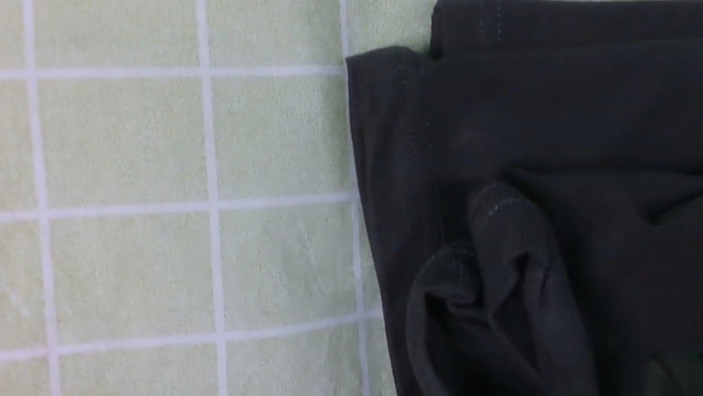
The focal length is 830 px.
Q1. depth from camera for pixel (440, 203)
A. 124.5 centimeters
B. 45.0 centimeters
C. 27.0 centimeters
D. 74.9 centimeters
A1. C

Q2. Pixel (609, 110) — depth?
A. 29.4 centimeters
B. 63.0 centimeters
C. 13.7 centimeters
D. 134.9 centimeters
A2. A

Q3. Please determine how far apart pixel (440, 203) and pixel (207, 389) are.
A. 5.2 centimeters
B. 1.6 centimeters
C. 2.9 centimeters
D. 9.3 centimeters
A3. D

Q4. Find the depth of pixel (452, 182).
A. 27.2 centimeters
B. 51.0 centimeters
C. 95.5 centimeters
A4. A

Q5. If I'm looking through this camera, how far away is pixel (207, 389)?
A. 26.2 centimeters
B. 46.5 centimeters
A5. A

